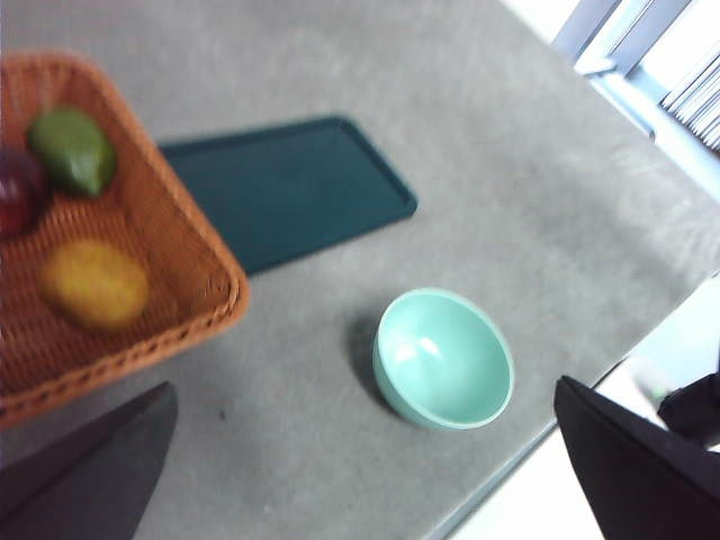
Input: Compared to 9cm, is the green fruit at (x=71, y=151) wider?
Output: No
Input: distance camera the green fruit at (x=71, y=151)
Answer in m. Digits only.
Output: 0.381
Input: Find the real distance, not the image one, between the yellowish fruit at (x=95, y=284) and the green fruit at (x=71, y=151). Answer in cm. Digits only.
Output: 11.7
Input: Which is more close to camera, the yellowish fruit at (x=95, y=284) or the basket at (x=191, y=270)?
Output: yellowish fruit
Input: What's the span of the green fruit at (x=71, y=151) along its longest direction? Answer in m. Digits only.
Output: 0.070
